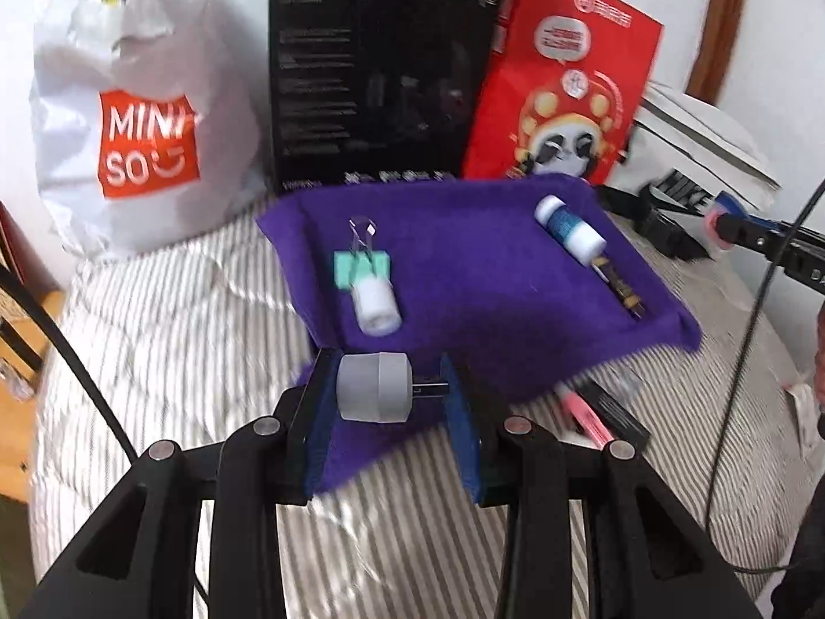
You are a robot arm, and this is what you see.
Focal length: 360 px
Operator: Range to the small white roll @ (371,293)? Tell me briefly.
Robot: The camera is 10 inches from the small white roll @ (371,293).
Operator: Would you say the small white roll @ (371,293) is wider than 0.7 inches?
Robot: Yes
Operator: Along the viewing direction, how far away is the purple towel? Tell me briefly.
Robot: I'd say 12 inches.
